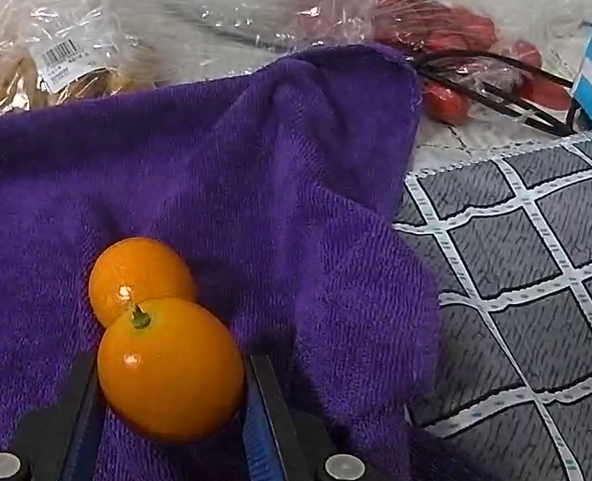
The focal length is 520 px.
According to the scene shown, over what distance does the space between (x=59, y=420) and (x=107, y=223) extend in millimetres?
118

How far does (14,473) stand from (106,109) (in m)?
0.170

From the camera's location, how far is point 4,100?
0.249 metres

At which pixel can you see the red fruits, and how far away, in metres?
(456, 38), 0.255 metres

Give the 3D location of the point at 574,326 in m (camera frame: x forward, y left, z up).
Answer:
(0.155, -0.096, -0.028)

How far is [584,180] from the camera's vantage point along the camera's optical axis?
19.0 cm

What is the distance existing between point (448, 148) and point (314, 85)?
0.225 ft

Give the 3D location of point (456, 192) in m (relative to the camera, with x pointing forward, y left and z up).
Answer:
(0.201, -0.065, 0.019)

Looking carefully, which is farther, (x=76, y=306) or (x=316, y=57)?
(x=316, y=57)

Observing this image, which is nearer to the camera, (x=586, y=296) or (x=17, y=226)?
(x=586, y=296)

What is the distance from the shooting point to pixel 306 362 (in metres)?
0.122

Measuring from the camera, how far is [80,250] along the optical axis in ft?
0.588

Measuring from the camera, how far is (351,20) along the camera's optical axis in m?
0.238

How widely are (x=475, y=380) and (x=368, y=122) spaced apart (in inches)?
4.82

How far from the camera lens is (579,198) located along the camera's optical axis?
0.609 feet

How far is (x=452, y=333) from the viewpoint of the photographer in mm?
154

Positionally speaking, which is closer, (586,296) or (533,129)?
(586,296)

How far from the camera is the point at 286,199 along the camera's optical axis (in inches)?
6.42
